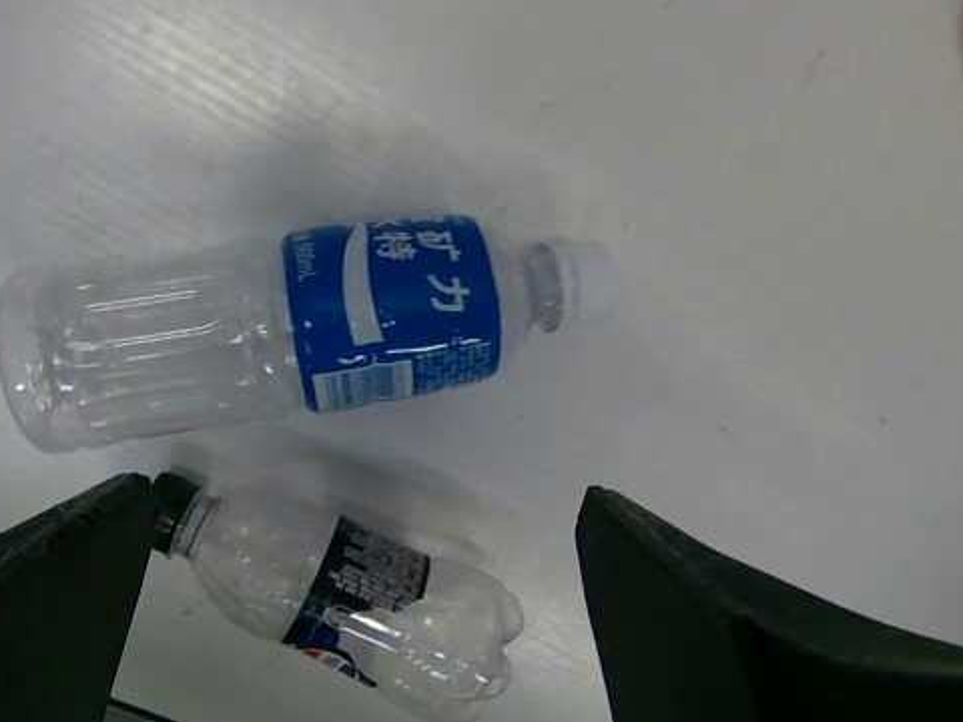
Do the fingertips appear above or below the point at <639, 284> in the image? The fingertips appear below the point at <639, 284> in the image.
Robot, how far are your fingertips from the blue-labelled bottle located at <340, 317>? The gap from the gripper tips to the blue-labelled bottle located at <340, 317> is around 11.0 centimeters.
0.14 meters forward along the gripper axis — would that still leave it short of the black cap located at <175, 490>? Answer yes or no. No
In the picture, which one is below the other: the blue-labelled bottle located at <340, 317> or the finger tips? The finger tips appear below the blue-labelled bottle located at <340, 317> in the picture.
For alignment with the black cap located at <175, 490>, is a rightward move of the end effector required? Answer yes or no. No
